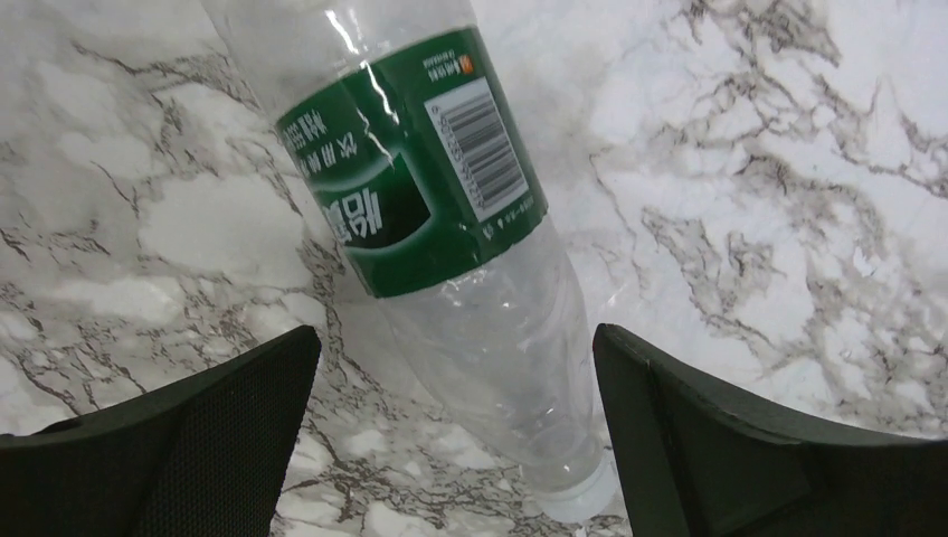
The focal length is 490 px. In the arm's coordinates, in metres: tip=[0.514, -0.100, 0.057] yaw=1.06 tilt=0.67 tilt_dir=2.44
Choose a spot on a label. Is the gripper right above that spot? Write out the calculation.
Label: at (403, 142)
Going straight down, the gripper lands at: (442, 298)
Offset right in the image ≈ -0.015 m
Offset up in the image ≈ 0.056 m
Image right, in the arm's axes = (cos(yaw), sin(yaw)) = (cos(1.06), sin(1.06)) = (0.489, 0.872)
Image up, in the arm's axes = (-sin(yaw), cos(yaw)) = (-0.872, 0.489)
Move = offset right × image right + offset up × image up = -0.015 × (0.489, 0.872) + 0.056 × (-0.872, 0.489) = (-0.056, 0.014) m
New position = tip + move = (0.514, -0.100) + (-0.056, 0.014) = (0.458, -0.086) m
Distance to move = √((-0.056)² + 0.014²) = 0.058 m
Lined up (within 0.02 m)? 0.058 ≥ 0.02, so no
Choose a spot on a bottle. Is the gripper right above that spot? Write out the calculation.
Bottle: at (367, 72)
Going straight down, the gripper lands at: (442, 298)
Offset right in the image ≈ -0.023 m
Offset up in the image ≈ 0.071 m
Image right, in the arm's axes = (cos(yaw), sin(yaw)) = (cos(1.06), sin(1.06)) = (0.489, 0.872)
Image up, in the arm's axes = (-sin(yaw), cos(yaw)) = (-0.872, 0.489)
Move = offset right × image right + offset up × image up = -0.023 × (0.489, 0.872) + 0.071 × (-0.872, 0.489) = (-0.073, 0.015) m
New position = tip + move = (0.514, -0.100) + (-0.073, 0.015) = (0.441, -0.085) m
Distance to move = √((-0.073)² + 0.015²) = 0.075 m
Lined up (within 0.02 m)? 0.075 ≥ 0.02, so no
